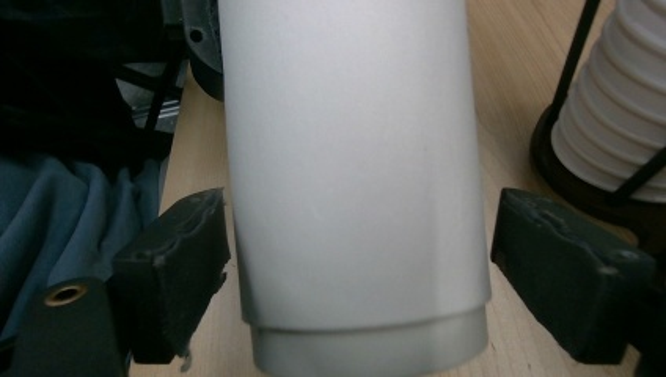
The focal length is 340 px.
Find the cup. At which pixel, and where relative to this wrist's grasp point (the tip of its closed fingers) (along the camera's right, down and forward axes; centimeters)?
(354, 157), offset (-0.3, -1.4, -2.7)

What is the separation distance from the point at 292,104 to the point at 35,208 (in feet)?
0.749

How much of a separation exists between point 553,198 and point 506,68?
4.84 inches

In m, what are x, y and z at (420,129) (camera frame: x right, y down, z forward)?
(0.023, -0.015, 0.088)

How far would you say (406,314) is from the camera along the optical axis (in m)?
0.086

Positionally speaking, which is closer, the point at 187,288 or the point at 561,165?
the point at 187,288

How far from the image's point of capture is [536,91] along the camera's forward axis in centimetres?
25.9

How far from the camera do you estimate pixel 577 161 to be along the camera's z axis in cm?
19.8

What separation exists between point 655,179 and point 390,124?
17.3cm

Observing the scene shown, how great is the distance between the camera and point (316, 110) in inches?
3.40

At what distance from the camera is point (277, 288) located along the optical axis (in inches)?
3.57

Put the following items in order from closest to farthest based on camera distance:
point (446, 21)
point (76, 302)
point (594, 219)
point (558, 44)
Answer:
point (76, 302) < point (446, 21) < point (594, 219) < point (558, 44)

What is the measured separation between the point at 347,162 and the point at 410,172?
16mm

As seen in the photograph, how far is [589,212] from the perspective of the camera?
7.89 inches

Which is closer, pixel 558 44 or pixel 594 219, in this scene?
pixel 594 219

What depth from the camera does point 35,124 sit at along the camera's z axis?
8.96 inches

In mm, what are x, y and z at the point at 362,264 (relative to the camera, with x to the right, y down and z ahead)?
(7, 19, 86)

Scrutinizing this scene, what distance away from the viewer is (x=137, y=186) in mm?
294
